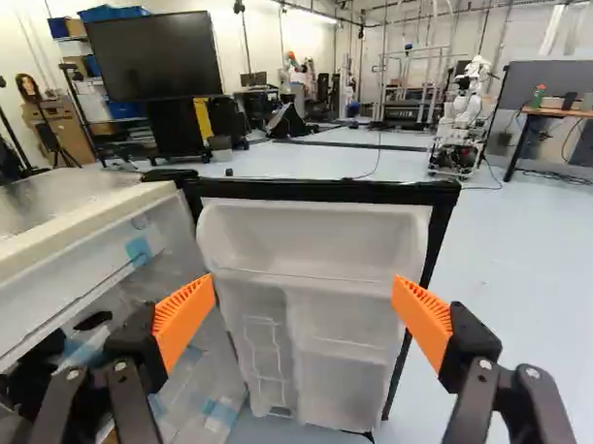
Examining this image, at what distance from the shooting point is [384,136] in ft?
16.181

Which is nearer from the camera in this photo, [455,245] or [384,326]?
[384,326]

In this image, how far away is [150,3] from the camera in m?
4.382

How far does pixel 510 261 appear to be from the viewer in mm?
1368

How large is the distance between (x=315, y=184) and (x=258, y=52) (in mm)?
7675

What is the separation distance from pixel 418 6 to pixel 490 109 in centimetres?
565.2

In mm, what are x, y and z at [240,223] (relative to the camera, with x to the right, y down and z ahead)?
(-104, 4, 438)

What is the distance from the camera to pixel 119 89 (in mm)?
3498

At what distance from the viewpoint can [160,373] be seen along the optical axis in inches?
4.58

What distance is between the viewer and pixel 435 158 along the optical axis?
8.693ft

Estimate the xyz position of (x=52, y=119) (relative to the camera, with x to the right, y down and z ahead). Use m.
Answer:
(-3.862, -1.625, 3.736)

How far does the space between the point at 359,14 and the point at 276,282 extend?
955.1cm

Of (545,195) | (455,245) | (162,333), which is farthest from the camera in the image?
(545,195)

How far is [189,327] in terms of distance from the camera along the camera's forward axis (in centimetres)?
14.7

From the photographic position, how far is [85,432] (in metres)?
0.091

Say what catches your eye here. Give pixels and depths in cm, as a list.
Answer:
- moulded shelves [347,373]: 53.0 cm
- fridge door [314,241]: 41.3 cm

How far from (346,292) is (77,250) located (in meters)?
0.438

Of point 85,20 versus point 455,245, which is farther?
point 85,20
